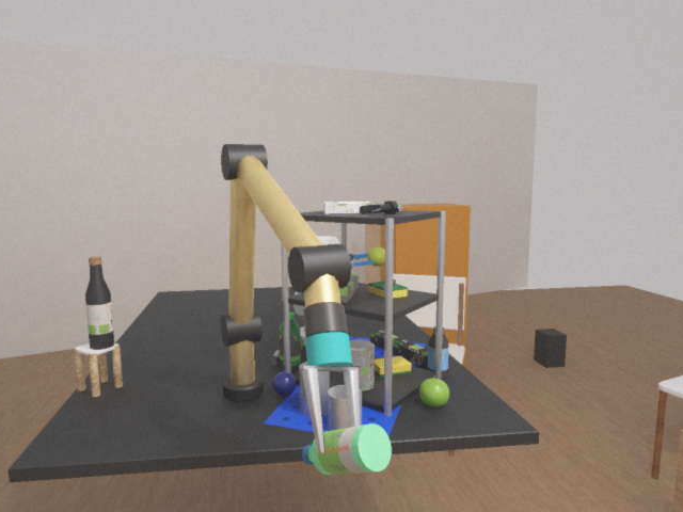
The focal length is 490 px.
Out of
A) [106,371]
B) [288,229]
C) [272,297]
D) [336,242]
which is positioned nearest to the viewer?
[288,229]

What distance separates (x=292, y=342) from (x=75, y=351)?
56.8 centimetres

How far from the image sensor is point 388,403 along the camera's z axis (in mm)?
1103

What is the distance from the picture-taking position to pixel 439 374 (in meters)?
1.315

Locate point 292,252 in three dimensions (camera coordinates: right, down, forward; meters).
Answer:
(-0.082, -0.006, 0.819)

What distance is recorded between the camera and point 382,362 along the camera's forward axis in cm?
131.8

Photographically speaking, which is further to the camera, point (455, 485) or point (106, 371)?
point (455, 485)

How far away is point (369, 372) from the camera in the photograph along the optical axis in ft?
3.917

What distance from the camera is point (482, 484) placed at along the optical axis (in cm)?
232.5

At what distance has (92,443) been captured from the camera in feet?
3.171

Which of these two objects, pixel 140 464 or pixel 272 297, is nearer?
pixel 140 464

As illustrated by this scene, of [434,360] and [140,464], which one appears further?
[434,360]

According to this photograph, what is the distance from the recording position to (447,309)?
2844mm

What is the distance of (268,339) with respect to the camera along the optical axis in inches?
63.99

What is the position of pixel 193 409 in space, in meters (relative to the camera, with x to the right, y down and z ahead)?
(-0.346, 0.358, 1.123)

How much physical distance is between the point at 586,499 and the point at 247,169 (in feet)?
7.105

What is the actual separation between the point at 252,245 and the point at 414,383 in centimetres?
53.7

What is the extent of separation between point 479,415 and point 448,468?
150.4 centimetres

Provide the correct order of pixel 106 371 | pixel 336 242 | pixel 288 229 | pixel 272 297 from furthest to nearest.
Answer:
pixel 272 297
pixel 336 242
pixel 106 371
pixel 288 229

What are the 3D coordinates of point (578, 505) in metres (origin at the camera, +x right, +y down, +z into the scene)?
(1.016, 1.073, 2.203)

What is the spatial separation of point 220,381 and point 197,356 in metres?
0.213

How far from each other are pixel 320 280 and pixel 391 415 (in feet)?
1.551

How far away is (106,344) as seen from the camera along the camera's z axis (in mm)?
1195
